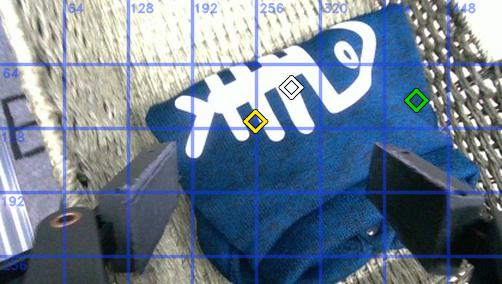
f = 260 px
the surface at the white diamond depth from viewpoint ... 16.5 cm.
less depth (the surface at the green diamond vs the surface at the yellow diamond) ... The surface at the yellow diamond.
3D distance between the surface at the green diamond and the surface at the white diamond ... 10.1 cm.
